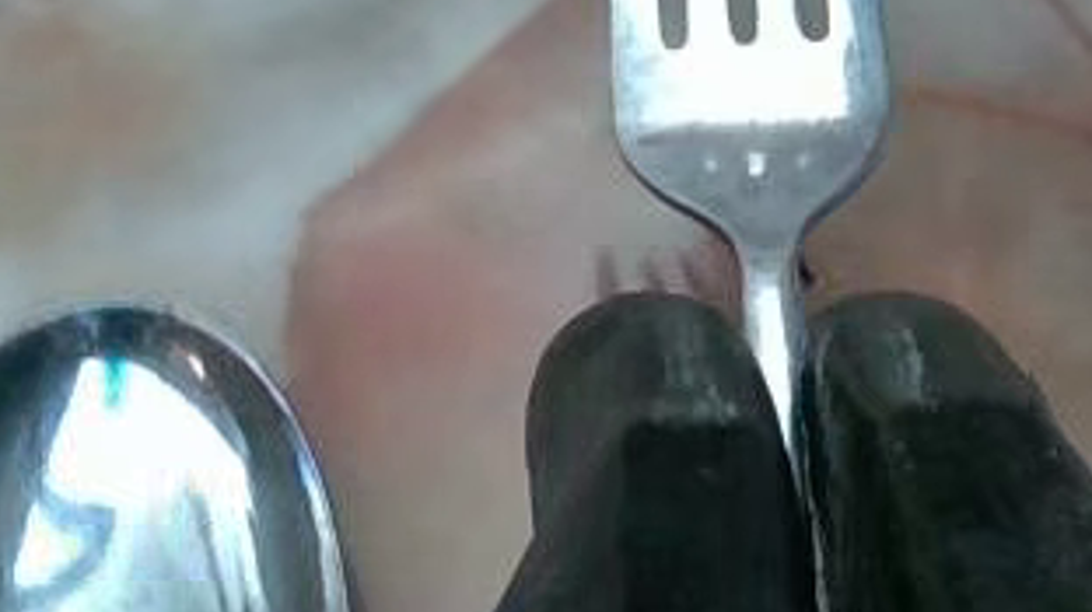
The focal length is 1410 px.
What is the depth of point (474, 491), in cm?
12.9
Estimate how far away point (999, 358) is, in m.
0.087
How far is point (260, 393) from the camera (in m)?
0.130
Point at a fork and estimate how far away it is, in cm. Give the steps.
Location: (757, 131)
Edges: (615, 50), (880, 39)
Apparent span = sqrt((880 - 615)^2 + (50 - 39)^2) = 265 px
Actual span ≈ 2.6 cm
Depth = focal length * actual span / apparent span = 1410 * 2.6 / 265 = 13.8 cm
